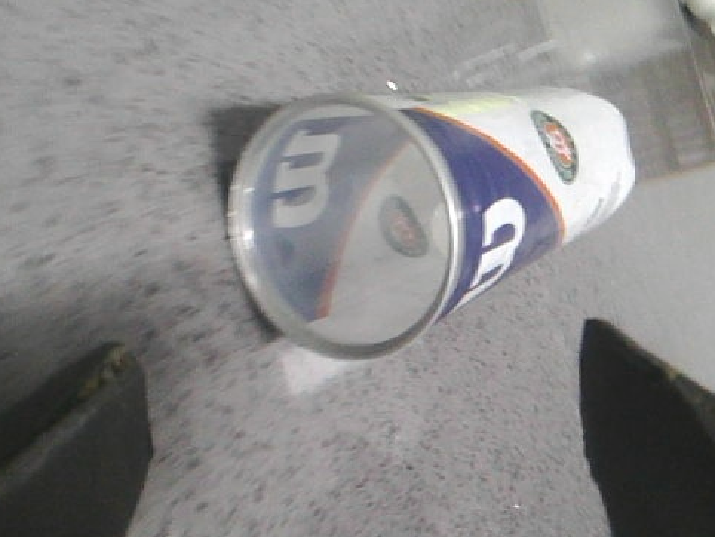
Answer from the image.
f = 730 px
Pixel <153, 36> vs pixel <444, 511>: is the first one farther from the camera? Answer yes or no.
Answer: no
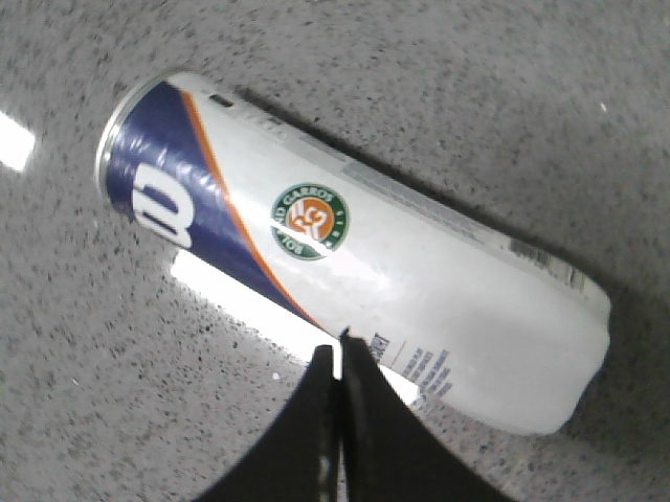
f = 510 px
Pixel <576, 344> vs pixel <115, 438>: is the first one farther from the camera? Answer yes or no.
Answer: no
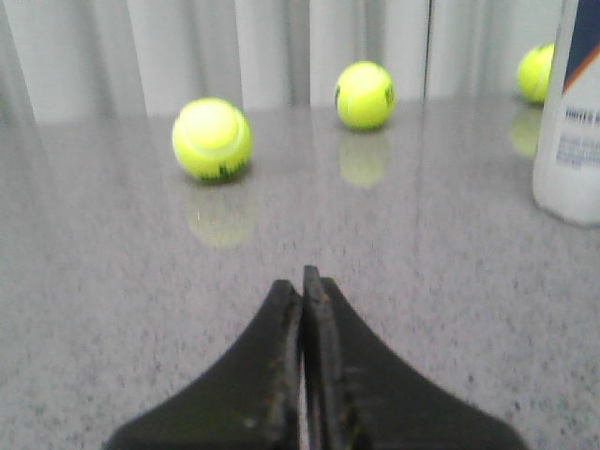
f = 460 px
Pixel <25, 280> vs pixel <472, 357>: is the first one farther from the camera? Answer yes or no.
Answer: yes
